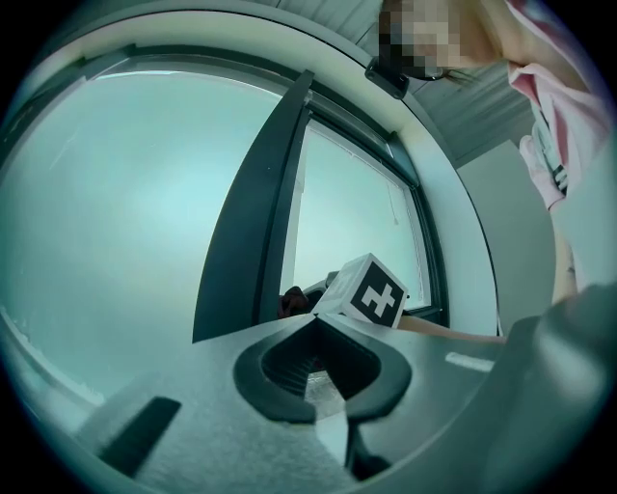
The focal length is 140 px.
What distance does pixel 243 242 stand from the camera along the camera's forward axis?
20.4cm

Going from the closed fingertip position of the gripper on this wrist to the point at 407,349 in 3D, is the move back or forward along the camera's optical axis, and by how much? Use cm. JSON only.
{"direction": "back", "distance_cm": 5.5}

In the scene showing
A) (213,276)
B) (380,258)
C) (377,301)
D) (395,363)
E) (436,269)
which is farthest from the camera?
(436,269)

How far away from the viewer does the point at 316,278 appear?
14.82 inches

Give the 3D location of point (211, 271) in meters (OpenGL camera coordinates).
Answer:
(-0.134, -0.037, -0.172)

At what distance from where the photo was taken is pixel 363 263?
133mm

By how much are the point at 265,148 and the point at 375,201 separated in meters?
0.535

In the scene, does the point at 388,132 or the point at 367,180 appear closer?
the point at 367,180

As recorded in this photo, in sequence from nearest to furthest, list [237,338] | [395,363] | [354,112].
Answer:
1. [395,363]
2. [237,338]
3. [354,112]

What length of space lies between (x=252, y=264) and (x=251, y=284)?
0.028m

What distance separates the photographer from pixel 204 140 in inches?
12.34

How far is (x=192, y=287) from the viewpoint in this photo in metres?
0.228

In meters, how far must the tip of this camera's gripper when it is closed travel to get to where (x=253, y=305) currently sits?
0.122

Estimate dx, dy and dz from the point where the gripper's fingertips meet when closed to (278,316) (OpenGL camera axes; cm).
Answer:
(-6.3, -6.6, -11.2)

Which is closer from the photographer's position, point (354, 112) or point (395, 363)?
point (395, 363)

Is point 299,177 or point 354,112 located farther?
point 354,112

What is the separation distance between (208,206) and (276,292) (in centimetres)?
24.0

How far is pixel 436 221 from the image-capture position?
2.368ft

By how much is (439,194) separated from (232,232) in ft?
3.596

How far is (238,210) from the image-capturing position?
8.38 inches

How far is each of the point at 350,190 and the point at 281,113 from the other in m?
0.368

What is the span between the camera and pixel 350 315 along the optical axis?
107 millimetres

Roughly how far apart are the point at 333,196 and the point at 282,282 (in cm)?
33.7

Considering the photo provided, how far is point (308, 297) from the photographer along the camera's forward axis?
252 millimetres

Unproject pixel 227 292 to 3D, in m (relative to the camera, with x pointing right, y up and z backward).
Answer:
(-0.113, -0.065, -0.174)

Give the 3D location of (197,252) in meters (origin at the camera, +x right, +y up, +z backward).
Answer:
(-0.229, -0.016, -0.249)

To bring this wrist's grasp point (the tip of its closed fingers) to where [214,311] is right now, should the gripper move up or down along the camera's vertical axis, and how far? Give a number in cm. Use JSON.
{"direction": "down", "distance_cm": 3.4}
